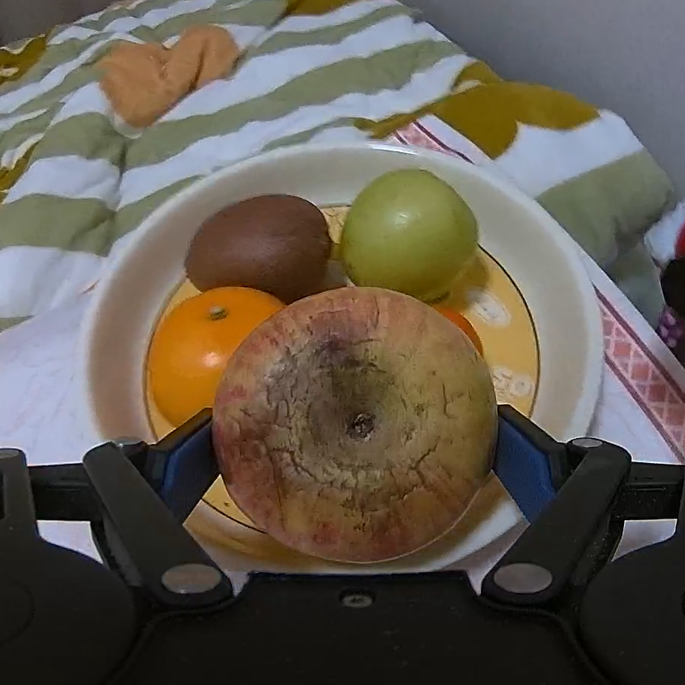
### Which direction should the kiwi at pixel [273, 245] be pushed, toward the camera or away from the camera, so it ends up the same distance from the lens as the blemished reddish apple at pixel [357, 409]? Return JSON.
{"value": "toward the camera"}

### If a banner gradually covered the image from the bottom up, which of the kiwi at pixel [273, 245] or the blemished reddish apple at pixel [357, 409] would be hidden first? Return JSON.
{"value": "the blemished reddish apple"}

